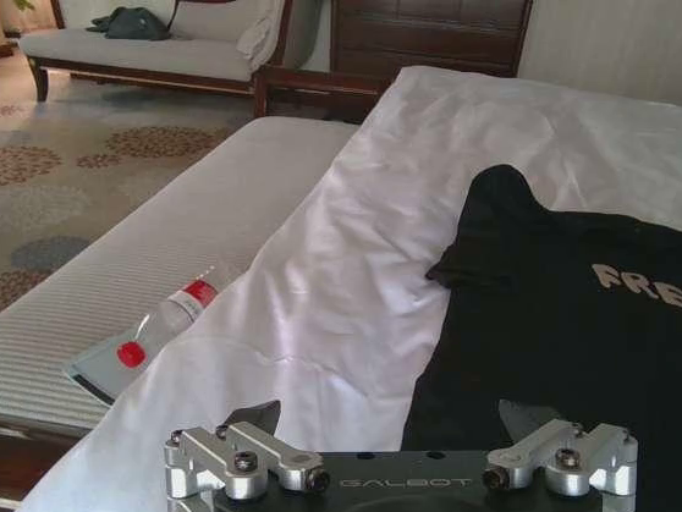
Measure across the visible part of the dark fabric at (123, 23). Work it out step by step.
True size ≈ 48.7 cm
Edges: (93, 23), (163, 23)
Apparent size = 163 − 93 = 70 px
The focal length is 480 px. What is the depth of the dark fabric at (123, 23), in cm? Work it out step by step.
Distance from the camera = focal length × true size / apparent size = 480 × 48.7 / 70 = 333.9 cm
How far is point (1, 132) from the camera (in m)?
2.584
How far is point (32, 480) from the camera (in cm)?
36.5
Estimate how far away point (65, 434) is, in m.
0.399
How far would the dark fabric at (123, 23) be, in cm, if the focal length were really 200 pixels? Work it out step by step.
Distance from the camera = focal length × true size / apparent size = 200 × 48.7 / 70 = 139.1 cm
